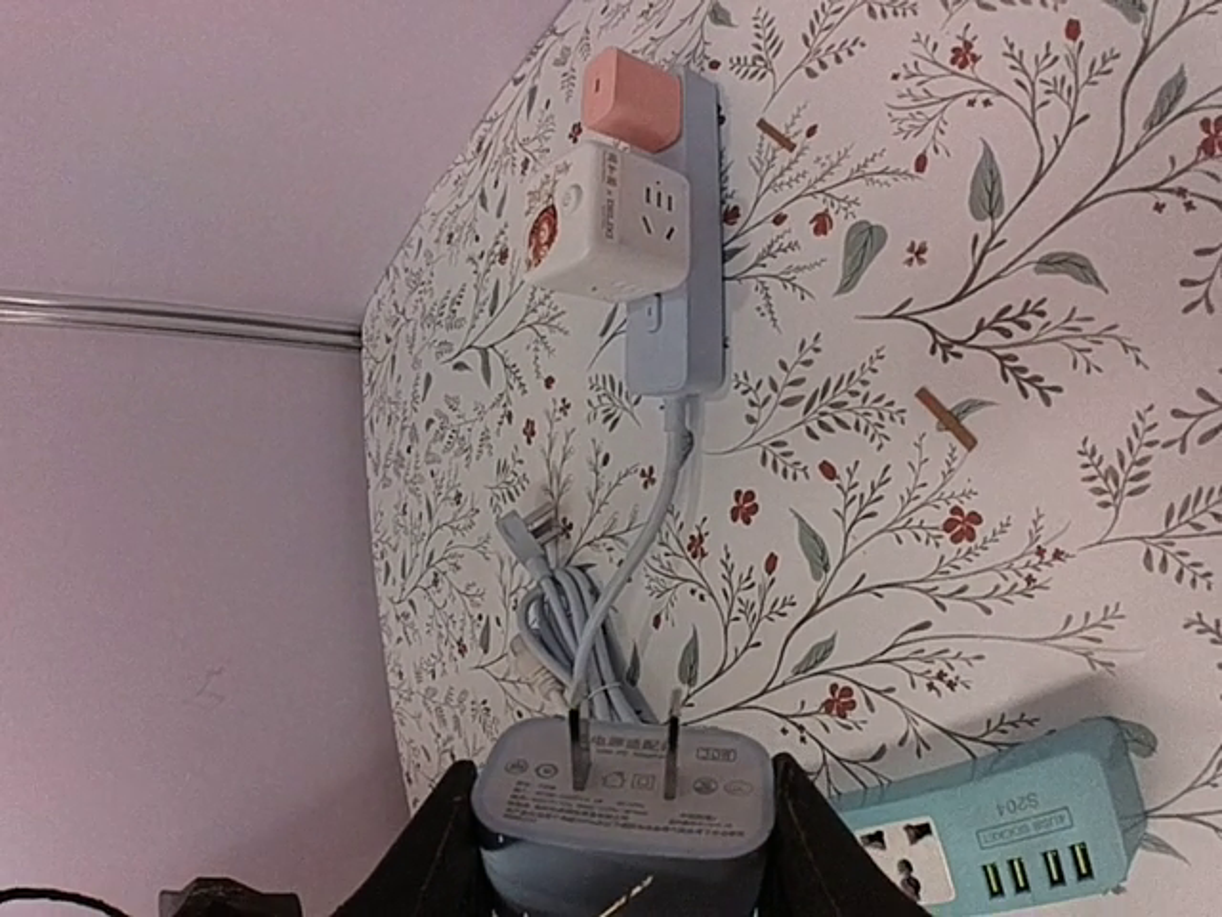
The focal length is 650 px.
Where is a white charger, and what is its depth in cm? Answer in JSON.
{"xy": [608, 211], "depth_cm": 24.9}
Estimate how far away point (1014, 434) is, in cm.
19.1
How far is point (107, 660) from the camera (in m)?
0.540
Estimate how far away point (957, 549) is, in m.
0.207
